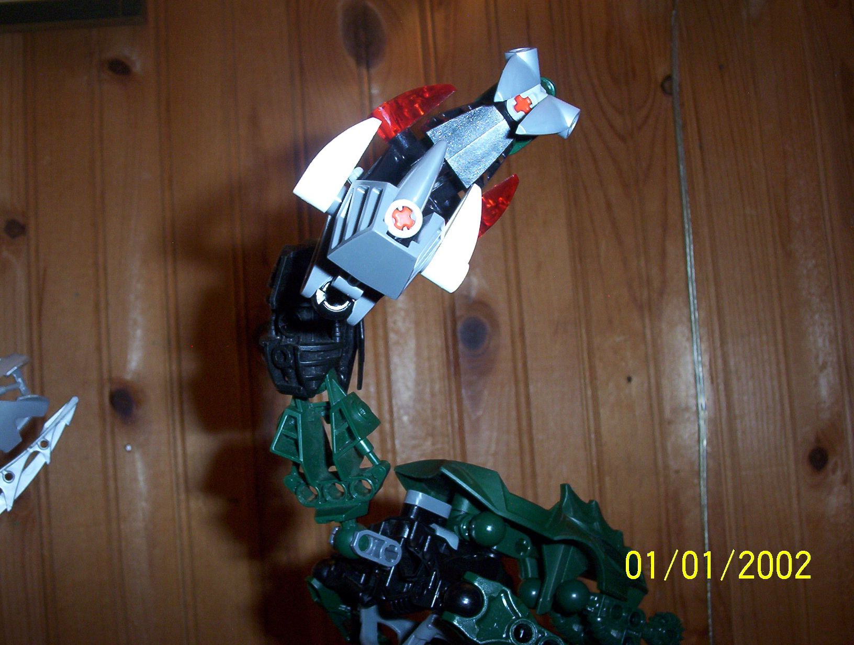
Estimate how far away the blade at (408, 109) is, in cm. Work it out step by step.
Edge pixels: (378, 134), (450, 84)
Real span: about 2.1 cm
Apparent span = sqrt((450 - 378)^2 + (134 - 84)^2) = 88 px
Focal length: about 960 px
Depth = focal length * real span / apparent span = 960 * 2.1 / 88 = 22.9 cm
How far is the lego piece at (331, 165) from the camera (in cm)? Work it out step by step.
Edge pixels: (373, 117), (314, 207)
Real span: about 2.3 cm
Apparent span = sqrt((373 - 314)^2 + (207 - 117)^2) = 108 px
Depth = focal length * real span / apparent span = 960 * 2.3 / 108 = 20.4 cm
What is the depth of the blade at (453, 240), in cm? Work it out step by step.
Edge pixels: (479, 187), (432, 282)
Real span: about 2.3 cm
Apparent span = sqrt((479 - 432)^2 + (282 - 187)^2) = 106 px
Depth = focal length * real span / apparent span = 960 * 2.3 / 106 = 20.8 cm
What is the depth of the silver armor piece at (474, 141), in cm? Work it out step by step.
Edge pixels: (446, 161), (505, 119)
Real span: about 1.7 cm
Apparent span = sqrt((505 - 446)^2 + (161 - 119)^2) = 72 px
Depth = focal length * real span / apparent span = 960 * 1.7 / 72 = 22.7 cm
